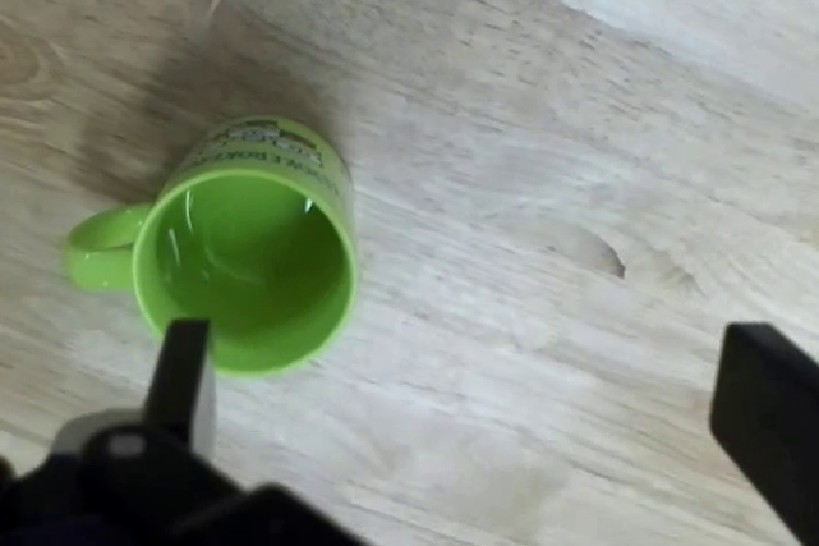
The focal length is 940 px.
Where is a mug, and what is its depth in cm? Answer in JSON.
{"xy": [230, 255], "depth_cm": 44.3}
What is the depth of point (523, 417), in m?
0.472
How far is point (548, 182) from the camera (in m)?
0.430
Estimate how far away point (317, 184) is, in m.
0.347
